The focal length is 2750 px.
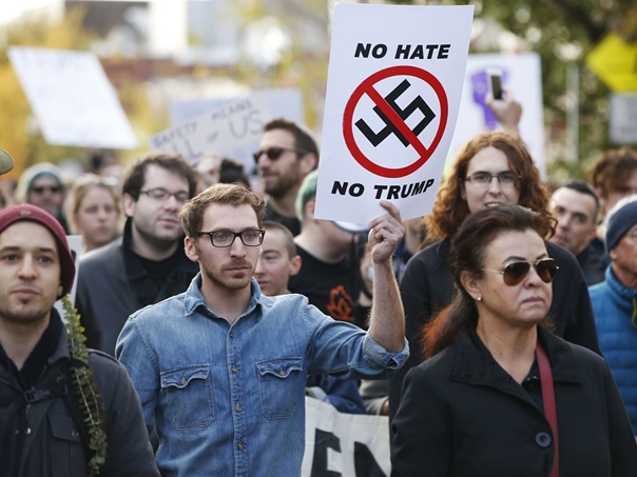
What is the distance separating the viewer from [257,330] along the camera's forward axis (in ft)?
32.8

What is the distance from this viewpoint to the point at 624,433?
9339mm

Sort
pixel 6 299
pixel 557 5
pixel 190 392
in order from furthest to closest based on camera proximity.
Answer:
pixel 557 5
pixel 190 392
pixel 6 299

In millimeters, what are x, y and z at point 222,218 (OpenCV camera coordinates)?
(-357, -74, 10189)

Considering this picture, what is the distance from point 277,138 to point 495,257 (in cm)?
876

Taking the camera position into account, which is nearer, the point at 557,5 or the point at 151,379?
the point at 151,379

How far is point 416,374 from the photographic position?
30.5 ft

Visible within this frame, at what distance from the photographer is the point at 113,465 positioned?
8.14 meters

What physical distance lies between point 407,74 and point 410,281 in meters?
1.51

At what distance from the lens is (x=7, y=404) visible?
25.9 ft

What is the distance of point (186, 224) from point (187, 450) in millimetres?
1130

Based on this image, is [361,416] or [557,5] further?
[557,5]

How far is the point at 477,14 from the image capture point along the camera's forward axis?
41.7m

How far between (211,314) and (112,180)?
561 inches

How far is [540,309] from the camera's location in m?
9.40

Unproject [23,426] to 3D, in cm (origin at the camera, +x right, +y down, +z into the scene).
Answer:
(-84, 54, 788)

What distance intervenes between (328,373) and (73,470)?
7.32ft

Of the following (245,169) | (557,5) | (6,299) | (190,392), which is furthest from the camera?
(557,5)

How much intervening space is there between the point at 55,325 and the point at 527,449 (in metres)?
1.68

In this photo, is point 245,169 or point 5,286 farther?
point 245,169

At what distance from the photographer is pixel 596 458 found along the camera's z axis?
29.5 feet

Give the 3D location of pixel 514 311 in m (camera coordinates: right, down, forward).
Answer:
(0.67, 0.25, 9.40)

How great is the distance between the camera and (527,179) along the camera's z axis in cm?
1230
